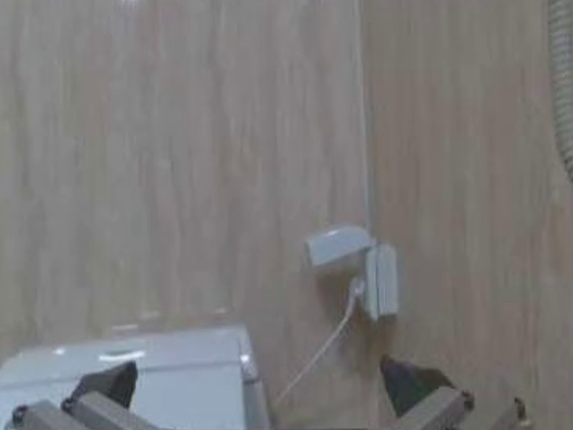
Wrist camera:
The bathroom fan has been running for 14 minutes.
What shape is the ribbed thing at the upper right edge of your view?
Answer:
A long, curved tube
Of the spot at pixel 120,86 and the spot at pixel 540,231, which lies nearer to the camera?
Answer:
The spot at pixel 540,231
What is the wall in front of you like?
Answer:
It is a beige wall with faint vertical streaks.
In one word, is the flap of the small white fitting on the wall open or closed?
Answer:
Open
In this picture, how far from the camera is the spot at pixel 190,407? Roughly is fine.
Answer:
62 cm
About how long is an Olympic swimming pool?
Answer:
50 metres
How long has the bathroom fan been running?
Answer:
14 minutes
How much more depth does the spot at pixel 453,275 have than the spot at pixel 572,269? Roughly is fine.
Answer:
25 cm
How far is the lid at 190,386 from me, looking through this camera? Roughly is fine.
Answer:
64 cm
